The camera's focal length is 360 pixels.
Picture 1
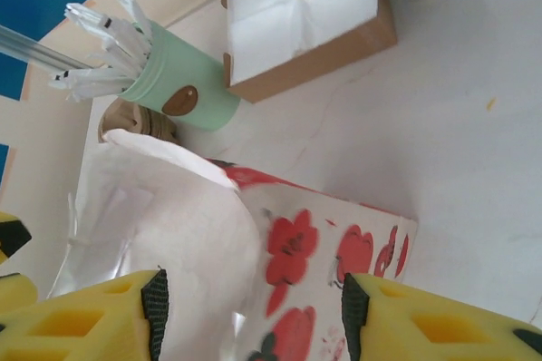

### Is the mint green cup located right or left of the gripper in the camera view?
Left

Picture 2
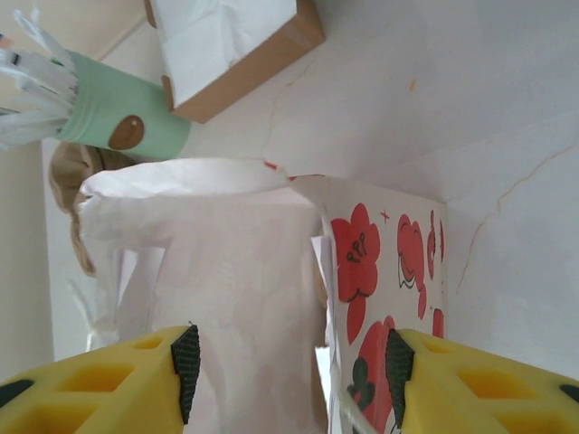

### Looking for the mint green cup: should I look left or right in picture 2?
Left

